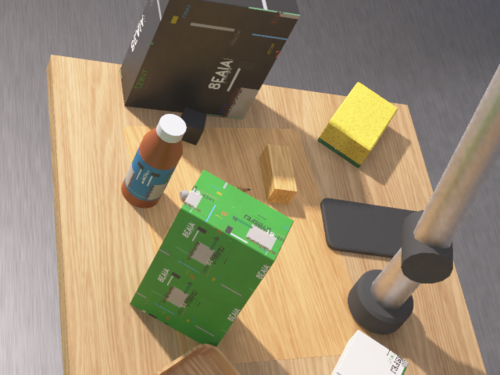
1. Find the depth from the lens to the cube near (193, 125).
1.37 m.
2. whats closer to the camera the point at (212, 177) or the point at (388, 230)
It looks like the point at (212, 177) is nearer.
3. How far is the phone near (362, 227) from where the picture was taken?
It's roughly 1.40 m from the lens.
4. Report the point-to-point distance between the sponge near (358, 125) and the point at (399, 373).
approx 0.35 m
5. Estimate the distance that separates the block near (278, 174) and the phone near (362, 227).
That's roughly 0.13 m.
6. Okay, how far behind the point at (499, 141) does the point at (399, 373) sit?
Around 0.18 m deeper.
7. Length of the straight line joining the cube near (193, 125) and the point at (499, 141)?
roughly 0.43 m
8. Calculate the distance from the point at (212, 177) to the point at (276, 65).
Roughly 1.59 m.
